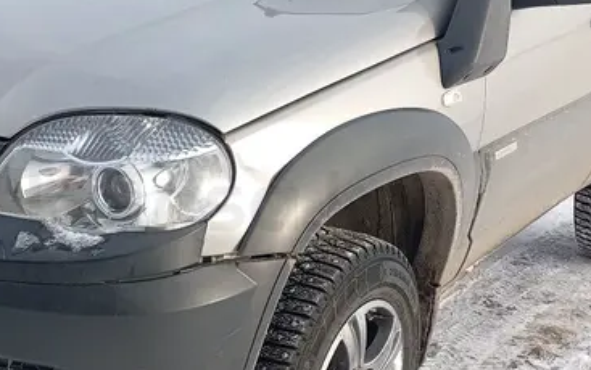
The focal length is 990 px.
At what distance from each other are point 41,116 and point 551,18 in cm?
168

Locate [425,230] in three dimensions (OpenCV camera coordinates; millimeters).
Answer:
(333, 118, 2574)

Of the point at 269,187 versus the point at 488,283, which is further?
the point at 488,283

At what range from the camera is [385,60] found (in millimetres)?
2230

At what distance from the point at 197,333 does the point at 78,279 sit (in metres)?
0.23

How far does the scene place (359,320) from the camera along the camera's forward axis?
7.34ft

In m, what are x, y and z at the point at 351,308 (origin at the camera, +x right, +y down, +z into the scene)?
(0.12, 0.26, 2.12)

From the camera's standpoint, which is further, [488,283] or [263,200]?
[488,283]

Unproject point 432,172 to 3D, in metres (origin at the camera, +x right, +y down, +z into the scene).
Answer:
(0.33, -0.03, 2.40)

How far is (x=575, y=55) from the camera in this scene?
315 cm

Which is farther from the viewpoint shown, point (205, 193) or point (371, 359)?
point (371, 359)

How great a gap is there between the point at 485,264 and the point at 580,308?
1.85 ft

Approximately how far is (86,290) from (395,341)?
0.93 metres

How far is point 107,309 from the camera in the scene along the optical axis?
1.70 meters

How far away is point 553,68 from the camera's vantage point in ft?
9.83

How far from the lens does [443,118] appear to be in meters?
2.40

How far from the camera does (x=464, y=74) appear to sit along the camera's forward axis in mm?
2440

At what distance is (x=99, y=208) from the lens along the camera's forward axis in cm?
177

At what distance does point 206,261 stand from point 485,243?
4.52 feet

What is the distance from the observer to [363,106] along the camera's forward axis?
214 centimetres

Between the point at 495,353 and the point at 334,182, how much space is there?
170 centimetres

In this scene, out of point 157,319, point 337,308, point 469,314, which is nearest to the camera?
point 157,319

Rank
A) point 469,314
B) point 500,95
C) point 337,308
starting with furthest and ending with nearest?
point 469,314, point 500,95, point 337,308
